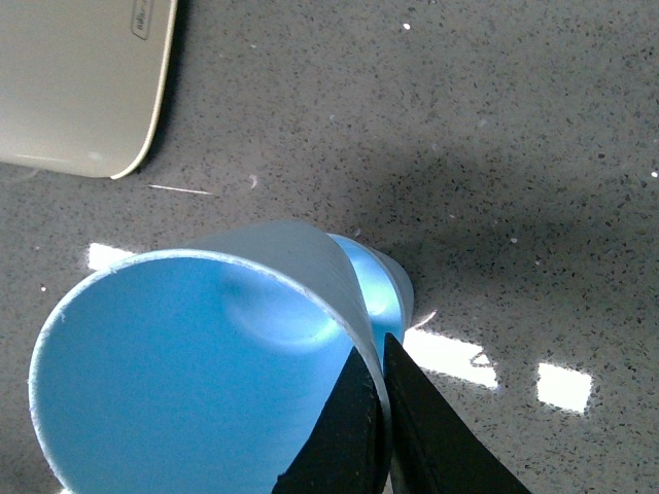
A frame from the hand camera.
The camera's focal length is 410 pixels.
The image puts the point at [310, 465] at a depth of 6.1 cm.
The straight-line distance between the point at [73, 254] and the point at [240, 125] is 19.7 cm.
Of the two, the point at [240, 125] and the point at [535, 315], the one nearest the camera is the point at [535, 315].
The range from the camera to the point at [413, 65] is 24.8 cm.
Going straight from the point at [535, 315] to the point at [413, 65] covers 16.3 cm.
A string stretched from the point at [508, 420] to the point at [310, 465] would measure 21.0 cm.
Looking through the camera, the point at [508, 420] is about 23.1 cm away.
